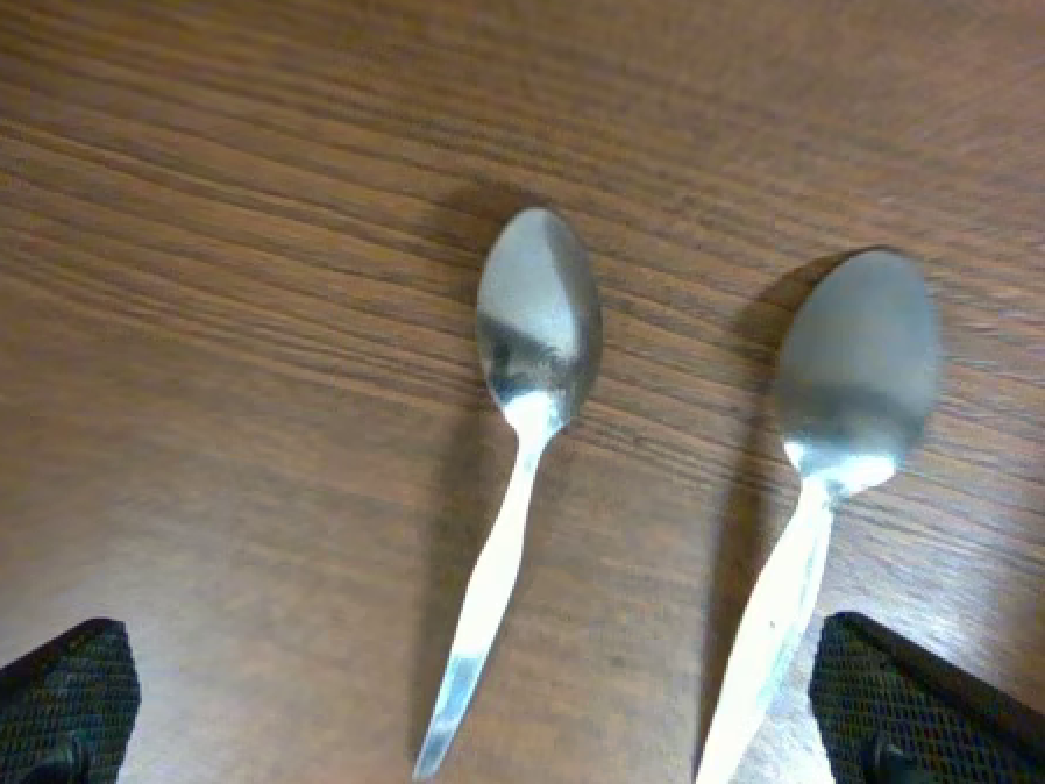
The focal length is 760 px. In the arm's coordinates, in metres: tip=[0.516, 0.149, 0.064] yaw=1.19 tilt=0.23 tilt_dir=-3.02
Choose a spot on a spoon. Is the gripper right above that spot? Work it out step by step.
Spoon: pixel (857, 364)
Going straight down, the gripper lands at: (510, 473)
Error right in the image ≈ 0.063 m
Error up in the image ≈ 0.028 m
Image right, in the arm's axes = (cos(yaw), sin(yaw)) = (cos(1.19), sin(1.19)) = (0.372, 0.928)
Image up, in the arm's axes = (-sin(yaw), cos(yaw)) = (-0.928, 0.372)
Move = error right · image right + error up · image up = 0.063 · (0.372, 0.928) + 0.028 · (-0.928, 0.372) = (-0.003, 0.069) m
Goal = tip + move = (0.516, 0.149) + (-0.003, 0.069) = (0.513, 0.218) m
Distance to move = √((-0.003)² + 0.069²) = 0.069 m
Lined up (within 0.02 m)? 0.069 ≥ 0.02, so no
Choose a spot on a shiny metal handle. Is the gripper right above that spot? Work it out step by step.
Shiny metal handle: pixel (780, 606)
Going straight down, the gripper lands at: (510, 473)
Error right in the image ≈ 0.056 m
Error up in the image ≈ -0.025 m
Image right, in the arm's axes = (cos(yaw), sin(yaw)) = (cos(1.19), sin(1.19)) = (0.372, 0.928)
Image up, in the arm's axes = (-sin(yaw), cos(yaw)) = (-0.928, 0.372)
Move = error right · image right + error up · image up = 0.056 · (0.372, 0.928) + (-0.025) · (-0.928, 0.372) = (0.044, 0.043) m
Goal = tip + move = (0.516, 0.149) + (0.044, 0.043) = (0.560, 0.192) m
Distance to move = √(0.044² + 0.043²) = 0.062 m
Lined up (within 0.02 m)? 0.062 ≥ 0.02, so no
